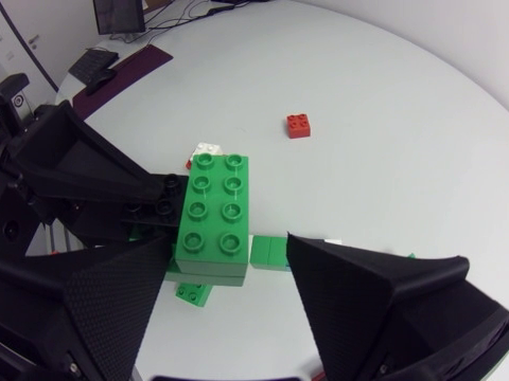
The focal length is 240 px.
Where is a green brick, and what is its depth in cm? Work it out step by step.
Location: (212, 245)
Opposite edges: (183, 214), (247, 216)
Span in pixels = sqrt((247 - 183)^2 + (216 - 214)^2) = 64 px
Real span ≈ 2.9 cm
Distance = focal length * real span / span in pixels = 240 * 2.9 / 64 = 10.9 cm
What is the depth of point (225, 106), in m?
0.434
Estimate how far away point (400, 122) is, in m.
0.322
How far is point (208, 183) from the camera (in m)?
0.115
